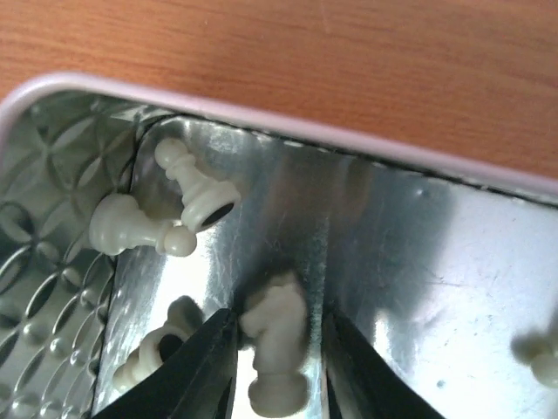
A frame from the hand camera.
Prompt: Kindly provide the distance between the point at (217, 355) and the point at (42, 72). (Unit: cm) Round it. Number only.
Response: 9

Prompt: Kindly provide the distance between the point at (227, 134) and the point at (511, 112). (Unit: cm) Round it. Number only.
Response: 7

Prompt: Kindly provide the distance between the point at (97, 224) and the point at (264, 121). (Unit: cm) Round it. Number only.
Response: 6

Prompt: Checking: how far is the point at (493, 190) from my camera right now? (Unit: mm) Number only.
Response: 88

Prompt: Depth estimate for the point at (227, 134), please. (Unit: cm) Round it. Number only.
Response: 9

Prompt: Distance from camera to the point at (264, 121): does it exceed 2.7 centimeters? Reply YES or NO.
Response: YES

